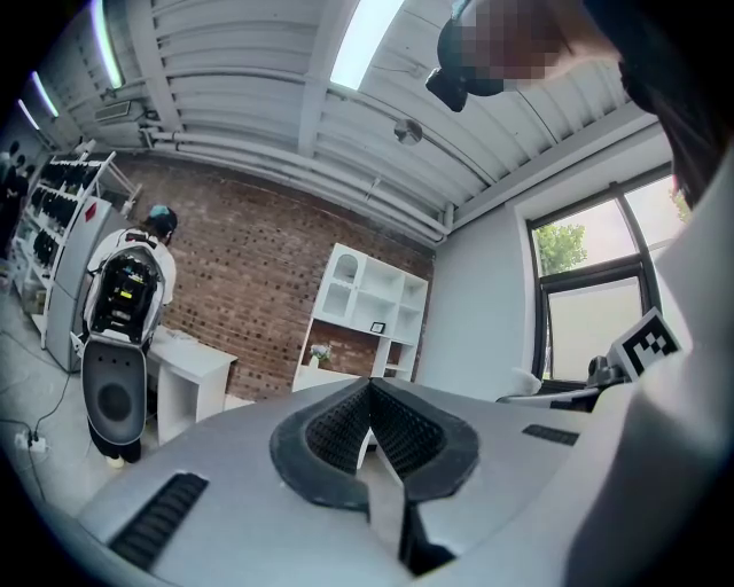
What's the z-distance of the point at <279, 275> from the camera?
roughly 1.48 m
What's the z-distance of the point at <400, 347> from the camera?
roughly 1.75 m
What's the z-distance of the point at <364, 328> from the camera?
roughly 1.63 m
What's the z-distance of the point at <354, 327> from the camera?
roughly 1.37 m
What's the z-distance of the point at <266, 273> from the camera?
roughly 1.44 m
